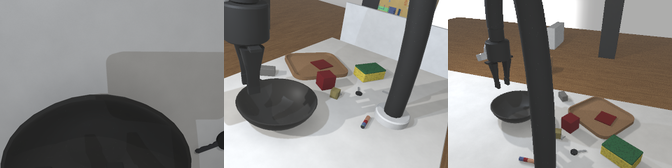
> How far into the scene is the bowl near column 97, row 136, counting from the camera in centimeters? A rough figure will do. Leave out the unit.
20
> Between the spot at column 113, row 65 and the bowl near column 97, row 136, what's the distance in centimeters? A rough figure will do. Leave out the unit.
8
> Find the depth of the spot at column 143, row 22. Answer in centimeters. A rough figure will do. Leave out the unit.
16
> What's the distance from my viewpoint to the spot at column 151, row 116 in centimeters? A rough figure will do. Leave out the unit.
17
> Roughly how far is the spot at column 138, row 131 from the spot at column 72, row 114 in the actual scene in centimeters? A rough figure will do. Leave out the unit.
8
